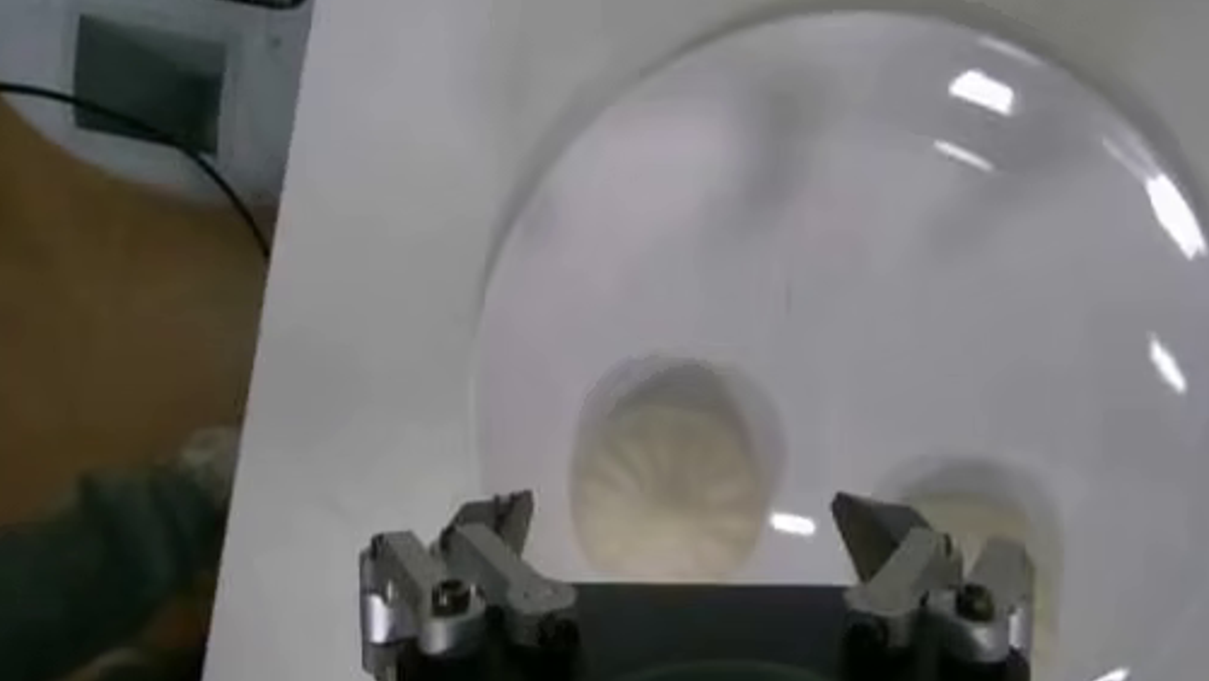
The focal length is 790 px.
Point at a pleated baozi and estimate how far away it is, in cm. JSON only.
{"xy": [676, 467], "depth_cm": 33.8}
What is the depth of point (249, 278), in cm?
107.7
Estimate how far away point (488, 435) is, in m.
0.33
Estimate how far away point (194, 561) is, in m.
0.98
